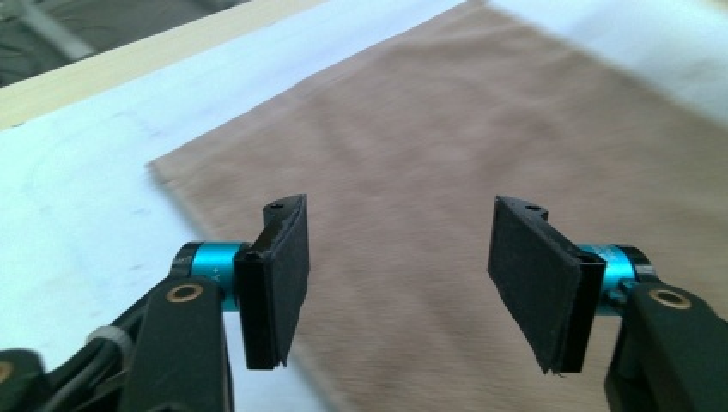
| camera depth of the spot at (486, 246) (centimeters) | 20.8 |
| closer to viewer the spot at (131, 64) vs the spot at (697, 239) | spot at (697, 239) |
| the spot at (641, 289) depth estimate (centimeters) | 6.8 |
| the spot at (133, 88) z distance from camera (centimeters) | 26.3 |
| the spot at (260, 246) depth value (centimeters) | 7.8 |
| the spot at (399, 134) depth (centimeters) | 25.4 |
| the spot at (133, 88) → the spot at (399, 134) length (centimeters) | 19.2 |
